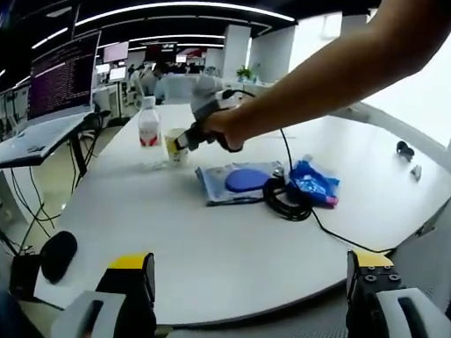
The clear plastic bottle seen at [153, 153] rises 6 inches from the table.
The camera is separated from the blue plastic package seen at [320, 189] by 15 inches.
